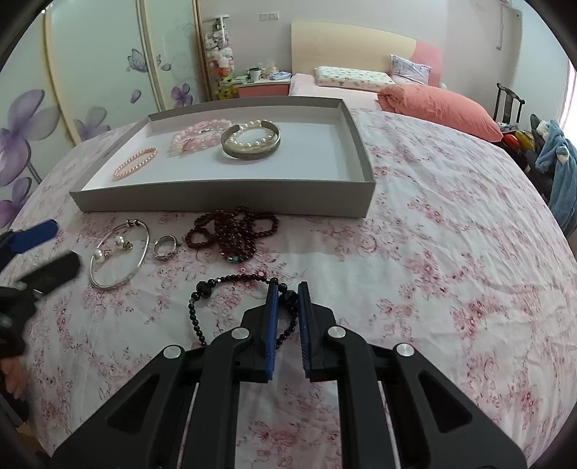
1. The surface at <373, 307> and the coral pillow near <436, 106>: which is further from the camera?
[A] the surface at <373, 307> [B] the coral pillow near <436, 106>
[B]
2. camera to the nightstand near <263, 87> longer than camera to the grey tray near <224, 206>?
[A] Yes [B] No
[A]
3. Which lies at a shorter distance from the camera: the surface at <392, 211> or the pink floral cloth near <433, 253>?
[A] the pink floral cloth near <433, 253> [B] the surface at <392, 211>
[A]
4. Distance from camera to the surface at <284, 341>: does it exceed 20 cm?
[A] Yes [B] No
[B]
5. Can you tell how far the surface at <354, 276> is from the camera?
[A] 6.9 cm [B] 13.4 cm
[B]
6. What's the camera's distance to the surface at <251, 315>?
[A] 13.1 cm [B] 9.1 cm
[B]
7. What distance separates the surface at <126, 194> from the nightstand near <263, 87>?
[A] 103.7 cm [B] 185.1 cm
[B]
